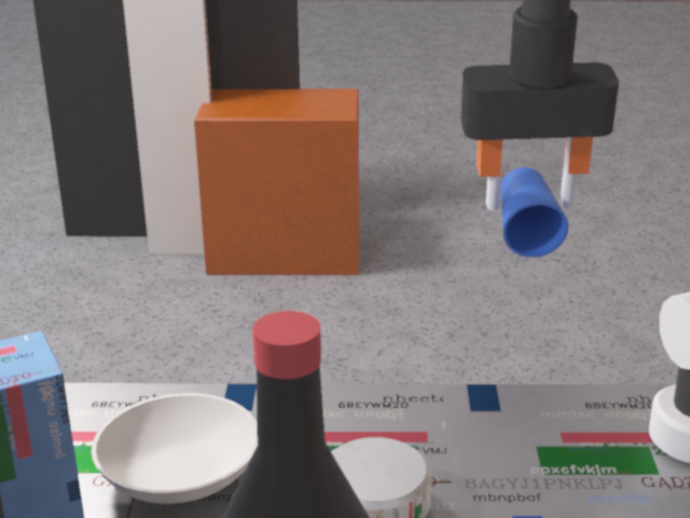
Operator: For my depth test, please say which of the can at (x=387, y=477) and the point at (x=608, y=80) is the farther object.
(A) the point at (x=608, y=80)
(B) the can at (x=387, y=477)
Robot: (A)
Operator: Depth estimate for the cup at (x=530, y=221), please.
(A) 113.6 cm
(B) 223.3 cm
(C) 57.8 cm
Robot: (A)
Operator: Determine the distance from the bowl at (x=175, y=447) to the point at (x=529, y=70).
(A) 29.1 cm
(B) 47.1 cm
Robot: (B)
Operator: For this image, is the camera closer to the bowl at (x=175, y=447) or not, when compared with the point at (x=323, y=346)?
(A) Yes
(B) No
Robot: (A)
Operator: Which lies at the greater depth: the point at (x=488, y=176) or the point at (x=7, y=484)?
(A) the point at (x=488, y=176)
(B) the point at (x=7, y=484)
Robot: (A)
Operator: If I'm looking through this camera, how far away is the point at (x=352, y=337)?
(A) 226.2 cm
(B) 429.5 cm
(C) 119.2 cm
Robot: (A)
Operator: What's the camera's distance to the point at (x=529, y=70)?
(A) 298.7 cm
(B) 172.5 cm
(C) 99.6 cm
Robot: (C)
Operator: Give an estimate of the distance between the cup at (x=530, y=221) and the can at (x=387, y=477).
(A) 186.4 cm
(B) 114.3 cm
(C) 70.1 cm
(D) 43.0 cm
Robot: (D)
